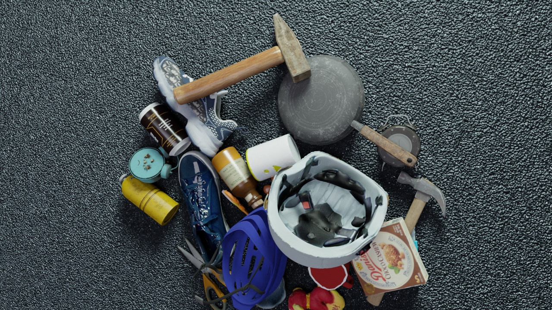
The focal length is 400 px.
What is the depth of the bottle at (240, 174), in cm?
94.5
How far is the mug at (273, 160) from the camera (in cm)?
91.8
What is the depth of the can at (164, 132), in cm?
98.3
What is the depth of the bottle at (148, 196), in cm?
103.0
